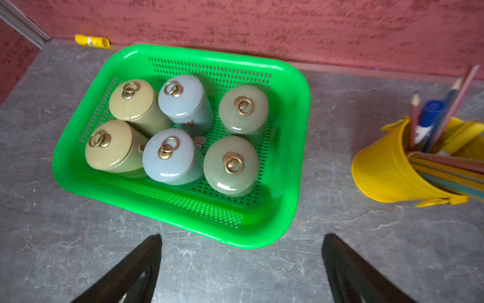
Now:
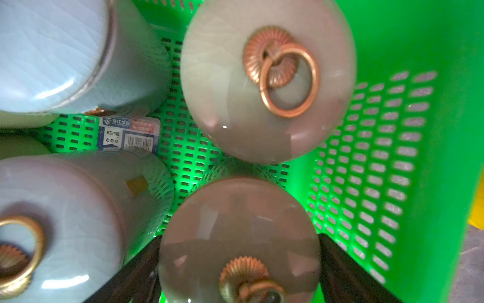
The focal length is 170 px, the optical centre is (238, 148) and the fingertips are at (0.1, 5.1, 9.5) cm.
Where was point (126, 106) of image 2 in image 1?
[197, 125]
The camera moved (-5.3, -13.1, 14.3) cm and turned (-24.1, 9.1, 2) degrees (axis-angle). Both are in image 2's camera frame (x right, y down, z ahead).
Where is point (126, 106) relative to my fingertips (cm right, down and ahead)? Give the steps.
Match in image 1: (197, 125)
Lens distortion: small
Corrected for the turn = (197, 125) rotated by (24.1, -9.1, -2) degrees = (154, 41)
Disparity in y = 41 − 106 = -65 px
Pixels from centre = 41 − 148 = -107 px
Depth = (focal length × move down − pixels from centre × move ahead) / disparity = (170 × (-13.1) − (-107) × 14.3) / (-65) = (-2227 − (-1530.1)) / (-65) = -696.9 / (-65) = 10.7 cm
Right of the camera ≈ -7.1 cm
Down from the camera ≈ -2.5 cm
Offset = (right, down, depth) − fingertips = (-7.1, -2.5, 10.7) − (0.1, 5.1, 9.5) = (-7.2, -7.6, 1.2) cm
Between the fingers? no
